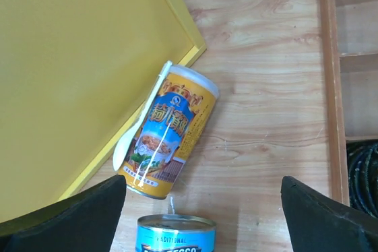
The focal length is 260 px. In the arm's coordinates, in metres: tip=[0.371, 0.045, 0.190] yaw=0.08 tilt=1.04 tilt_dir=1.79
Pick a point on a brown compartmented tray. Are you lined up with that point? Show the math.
Brown compartmented tray: at (332, 90)
Where the gripper would land if it went straight down: (243, 186)
Error right in the picture ≈ 0.100 m
Error up in the picture ≈ 0.097 m
Picture right, in the arm's axes = (cos(yaw), sin(yaw)) = (cos(0.08), sin(0.08)) = (0.997, 0.080)
Picture up, in the arm's axes = (-sin(yaw), cos(yaw)) = (-0.080, 0.997)
Move = error right · picture right + error up · picture up = 0.100 · (0.997, 0.080) + 0.097 · (-0.080, 0.997) = (0.092, 0.105) m
New position = tip + move = (0.371, 0.045) + (0.092, 0.105) = (0.463, 0.150) m
Distance to move = √(0.092² + 0.105²) = 0.140 m
Lined up (within 0.02 m)? 0.140 ≥ 0.02, so no
